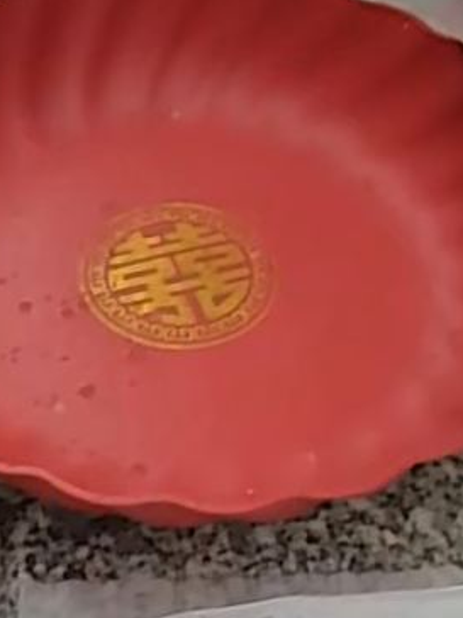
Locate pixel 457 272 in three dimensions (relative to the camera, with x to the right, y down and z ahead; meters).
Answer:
(0.078, -0.012, 0.364)

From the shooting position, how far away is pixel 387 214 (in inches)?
15.11

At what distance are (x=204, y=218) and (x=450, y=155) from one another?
0.302 feet

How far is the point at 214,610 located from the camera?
271mm

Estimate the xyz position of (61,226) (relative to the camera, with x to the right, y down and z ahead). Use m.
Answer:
(-0.063, -0.031, 0.376)

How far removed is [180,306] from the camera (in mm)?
350

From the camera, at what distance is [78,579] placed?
10.95 inches

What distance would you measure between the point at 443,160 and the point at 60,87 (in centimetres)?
15.6

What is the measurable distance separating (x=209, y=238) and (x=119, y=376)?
0.236ft

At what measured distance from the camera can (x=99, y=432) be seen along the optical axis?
31.0cm

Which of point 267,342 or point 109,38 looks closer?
point 267,342

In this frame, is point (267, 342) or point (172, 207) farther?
point (172, 207)

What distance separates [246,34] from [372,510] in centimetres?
21.2

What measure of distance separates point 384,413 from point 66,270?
12.1cm

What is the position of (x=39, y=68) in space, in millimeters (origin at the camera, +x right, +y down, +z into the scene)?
(-78, -97, 409)

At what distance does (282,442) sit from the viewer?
31.4 centimetres

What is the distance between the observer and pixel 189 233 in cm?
37.4

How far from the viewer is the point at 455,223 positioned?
0.372 m

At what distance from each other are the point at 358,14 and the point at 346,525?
20.8cm

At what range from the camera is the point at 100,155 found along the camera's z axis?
41.6cm
